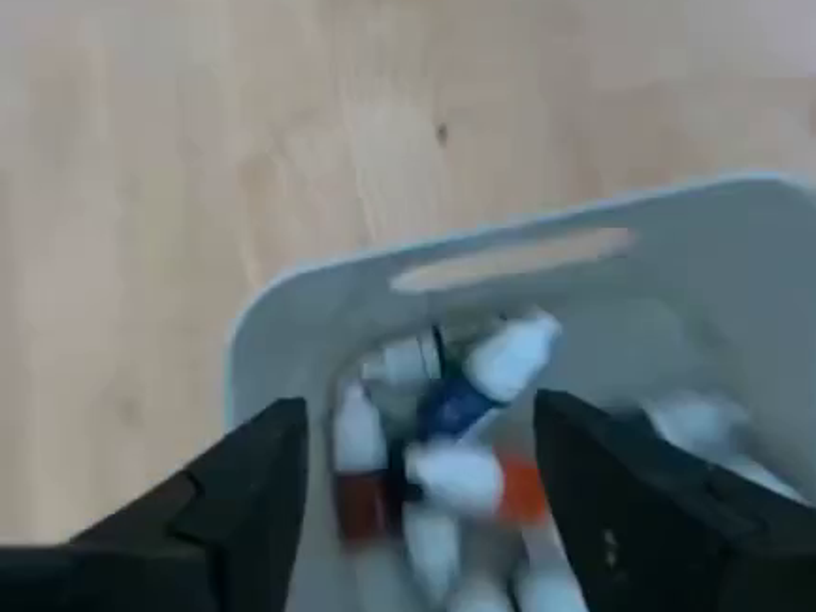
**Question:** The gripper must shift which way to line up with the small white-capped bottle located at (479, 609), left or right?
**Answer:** Right.

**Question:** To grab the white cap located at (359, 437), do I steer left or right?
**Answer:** Left.

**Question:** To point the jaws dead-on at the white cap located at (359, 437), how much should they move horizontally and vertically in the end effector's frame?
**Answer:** Left: 1.1cm; down: 4.9cm.

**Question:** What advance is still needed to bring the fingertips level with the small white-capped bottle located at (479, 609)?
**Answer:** 3.5cm.

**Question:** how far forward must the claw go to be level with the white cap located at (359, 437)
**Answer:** 6.8cm.

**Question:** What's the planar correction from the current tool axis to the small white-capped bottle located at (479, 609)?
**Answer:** Right: 2.3cm; down: 8.4cm.

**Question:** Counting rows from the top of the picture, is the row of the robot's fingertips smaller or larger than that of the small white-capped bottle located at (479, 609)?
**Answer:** Smaller.

